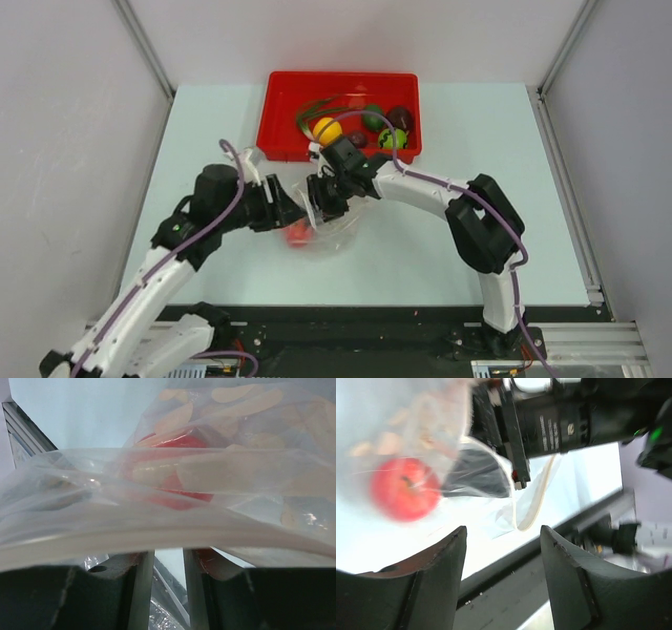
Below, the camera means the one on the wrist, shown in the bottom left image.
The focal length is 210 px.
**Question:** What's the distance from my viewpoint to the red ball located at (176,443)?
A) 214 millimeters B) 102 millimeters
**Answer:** A)

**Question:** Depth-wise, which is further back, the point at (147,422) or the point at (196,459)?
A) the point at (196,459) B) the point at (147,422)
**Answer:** B)

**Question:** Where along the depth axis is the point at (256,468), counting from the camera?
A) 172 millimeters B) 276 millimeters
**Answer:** A)

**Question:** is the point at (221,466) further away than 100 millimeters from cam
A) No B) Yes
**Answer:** B)

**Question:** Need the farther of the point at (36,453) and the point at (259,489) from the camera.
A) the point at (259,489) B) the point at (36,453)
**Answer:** B)

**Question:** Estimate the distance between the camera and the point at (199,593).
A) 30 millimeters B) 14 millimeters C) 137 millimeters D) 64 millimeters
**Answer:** D)

